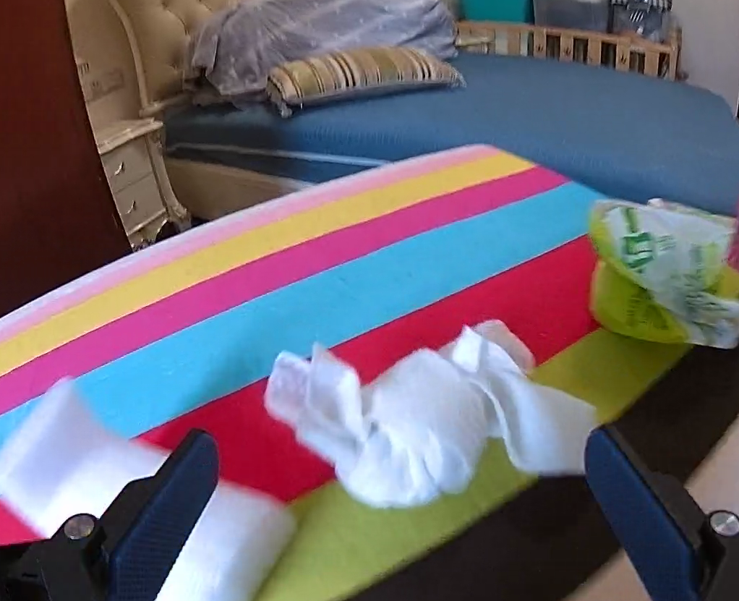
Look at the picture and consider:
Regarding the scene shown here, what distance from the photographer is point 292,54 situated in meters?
1.420

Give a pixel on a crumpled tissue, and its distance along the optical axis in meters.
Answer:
[425,418], 0.134 meters

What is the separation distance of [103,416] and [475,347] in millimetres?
188

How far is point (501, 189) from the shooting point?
1.133 feet

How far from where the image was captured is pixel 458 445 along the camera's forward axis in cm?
13.2

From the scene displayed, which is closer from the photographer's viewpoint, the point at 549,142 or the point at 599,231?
the point at 599,231

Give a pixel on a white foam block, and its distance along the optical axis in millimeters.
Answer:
[215, 547], 116 millimeters

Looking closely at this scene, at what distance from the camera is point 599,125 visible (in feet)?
2.975

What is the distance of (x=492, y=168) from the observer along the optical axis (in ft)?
1.250

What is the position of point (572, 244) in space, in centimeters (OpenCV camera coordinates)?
(13.4, -3.8, 27.5)

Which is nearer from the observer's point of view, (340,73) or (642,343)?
(642,343)

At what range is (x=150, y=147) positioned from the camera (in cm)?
137.5

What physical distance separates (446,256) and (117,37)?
1841 millimetres

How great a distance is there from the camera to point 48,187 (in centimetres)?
49.3

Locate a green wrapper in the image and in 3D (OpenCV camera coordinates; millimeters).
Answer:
(656, 266), at (133, -17, 177)

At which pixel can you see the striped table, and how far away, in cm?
(332, 237), 30.8 cm

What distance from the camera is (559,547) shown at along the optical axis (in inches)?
5.02

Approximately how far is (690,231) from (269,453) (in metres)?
0.213

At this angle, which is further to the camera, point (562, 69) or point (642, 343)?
point (562, 69)

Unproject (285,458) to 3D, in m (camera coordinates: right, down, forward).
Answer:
(-0.035, 0.064, 0.173)

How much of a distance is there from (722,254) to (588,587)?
168 millimetres
